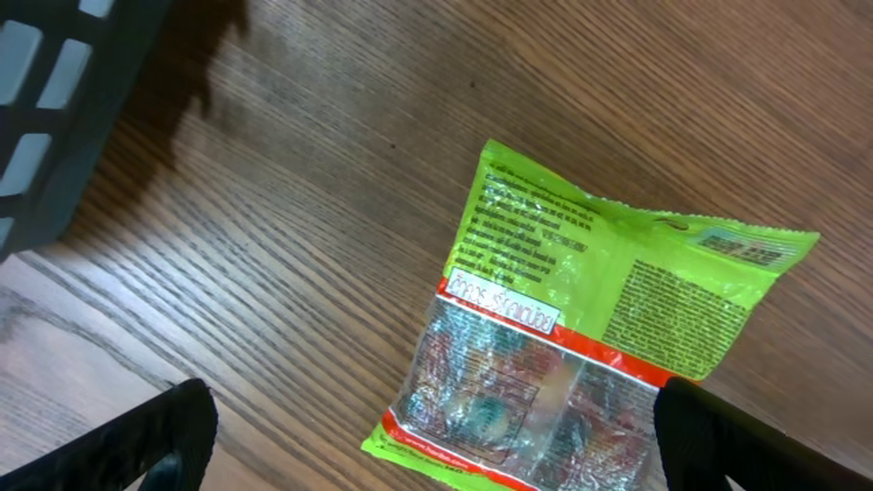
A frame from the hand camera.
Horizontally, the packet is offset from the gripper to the right.
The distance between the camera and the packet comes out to 19 centimeters.
